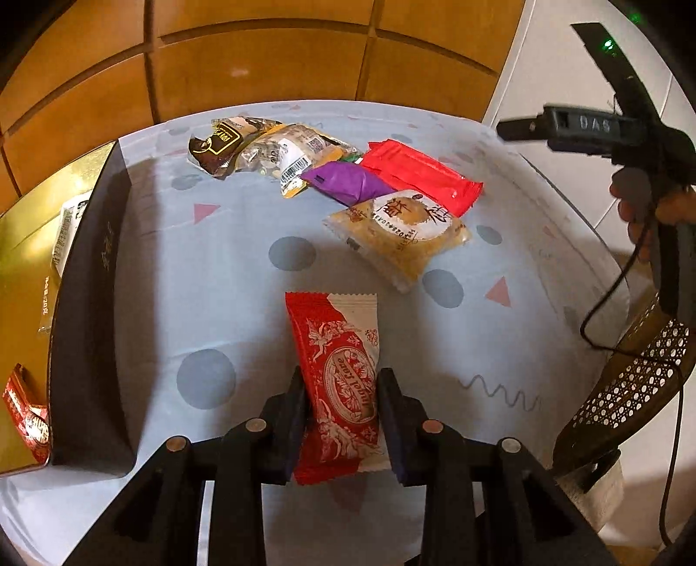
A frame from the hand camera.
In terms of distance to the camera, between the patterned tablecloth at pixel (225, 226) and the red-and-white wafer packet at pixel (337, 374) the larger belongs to the patterned tablecloth.
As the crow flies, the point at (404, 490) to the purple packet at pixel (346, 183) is 19.7 centimeters.
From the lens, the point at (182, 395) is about 10.9 centimeters away.
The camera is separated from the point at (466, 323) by 16.0 centimeters.
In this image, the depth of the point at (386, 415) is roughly 8.7 centimeters.
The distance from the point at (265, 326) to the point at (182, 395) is 5.8 centimeters.
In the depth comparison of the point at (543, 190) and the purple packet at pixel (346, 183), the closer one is the purple packet at pixel (346, 183).
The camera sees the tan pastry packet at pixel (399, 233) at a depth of 16.4 centimeters.
